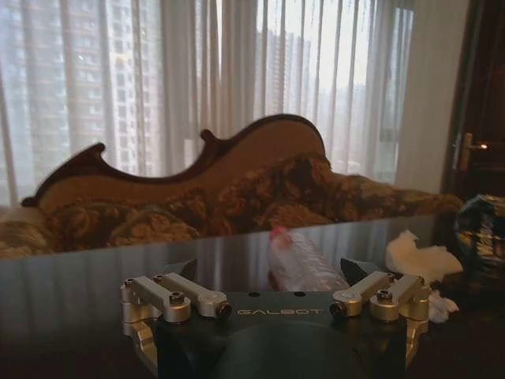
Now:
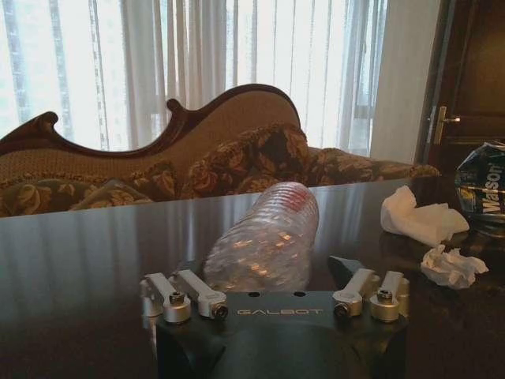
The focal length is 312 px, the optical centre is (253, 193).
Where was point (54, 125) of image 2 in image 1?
[102, 154]
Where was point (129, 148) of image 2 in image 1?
[166, 174]
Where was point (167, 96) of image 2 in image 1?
[200, 125]
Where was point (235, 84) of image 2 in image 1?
[263, 113]
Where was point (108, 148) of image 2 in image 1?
[147, 174]
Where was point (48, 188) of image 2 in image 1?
[96, 211]
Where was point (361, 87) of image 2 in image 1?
[387, 111]
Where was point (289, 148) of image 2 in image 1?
[313, 175]
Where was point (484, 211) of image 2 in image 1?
[479, 254]
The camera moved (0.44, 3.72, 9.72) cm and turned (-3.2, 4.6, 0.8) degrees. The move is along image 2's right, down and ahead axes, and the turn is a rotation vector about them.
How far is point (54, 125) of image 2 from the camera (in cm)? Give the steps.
Same point in image 1: (102, 154)
Lens distortion: small
Corrected for the turn = (102, 154) rotated by (3.2, -4.6, -0.8) degrees = (68, 136)
Parallax in x = 68 − 54 = 14 px
Pixels from centre = 68 − 253 = -185 px
Depth = (focal length × move right − pixels from centre × move ahead) / parallax = (312 × 0.44 − (-185) × 9.72) / 14 = (137.28 − (-1798.2)) / 14 = 1935.48 / 14 = 138.2 cm
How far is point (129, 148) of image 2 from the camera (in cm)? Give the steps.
Same point in image 1: (166, 174)
Lens distortion: small
Corrected for the turn = (166, 174) rotated by (3.2, -4.6, -0.8) degrees = (137, 157)
Parallax in y = 157 − 148 = 9 px, too small to triangulate
Depth by eye ≈ 209.0 cm
